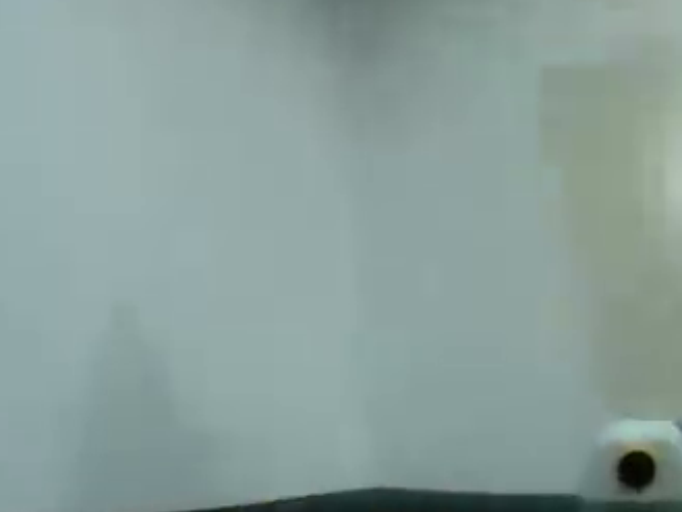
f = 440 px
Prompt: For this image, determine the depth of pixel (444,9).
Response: Its depth is about 105 cm.

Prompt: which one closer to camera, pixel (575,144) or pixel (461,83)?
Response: Pixel (575,144) is nearer the lens.

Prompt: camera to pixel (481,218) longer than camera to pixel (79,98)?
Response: Yes.

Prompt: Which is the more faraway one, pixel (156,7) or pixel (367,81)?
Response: That's pixel (367,81).

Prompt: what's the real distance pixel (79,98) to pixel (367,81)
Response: That's roughly 76 cm.

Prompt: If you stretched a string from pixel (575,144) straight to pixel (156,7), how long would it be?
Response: Somewhere around 87 cm.

